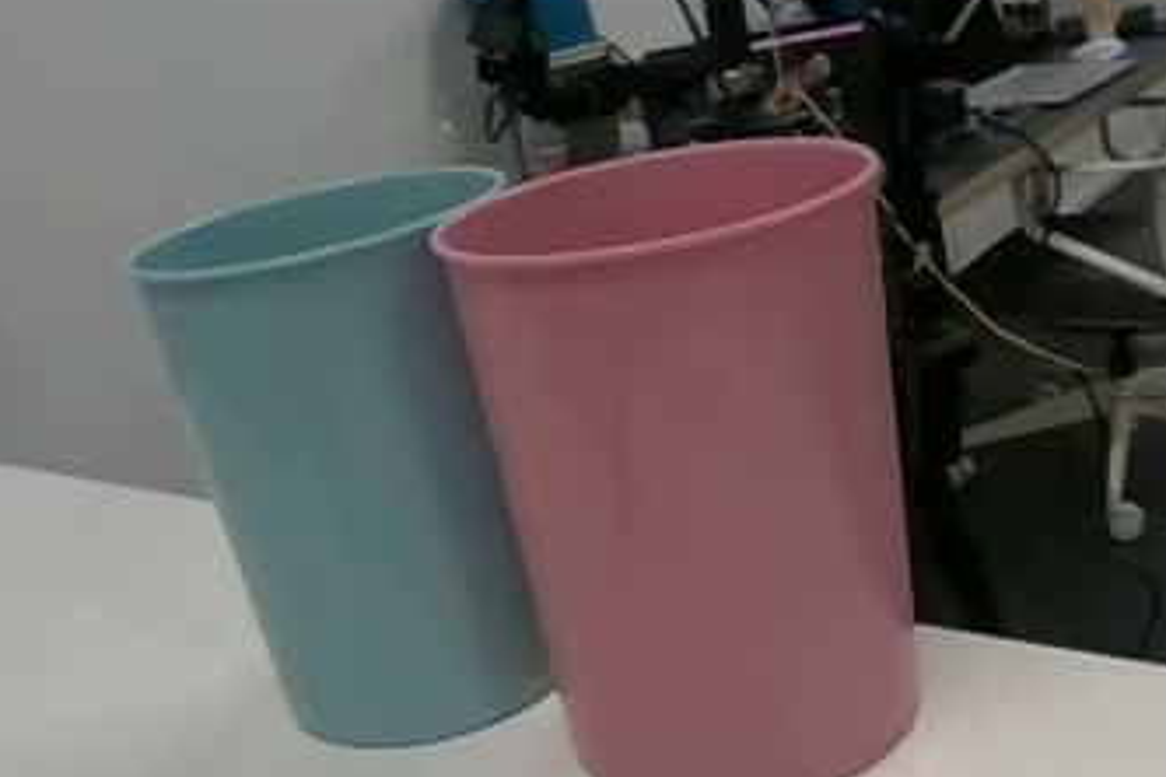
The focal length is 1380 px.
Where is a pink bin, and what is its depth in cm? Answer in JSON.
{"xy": [695, 425], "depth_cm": 45.5}
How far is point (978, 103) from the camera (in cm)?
238.4
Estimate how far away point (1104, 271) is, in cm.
229.8
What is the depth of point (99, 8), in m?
1.63
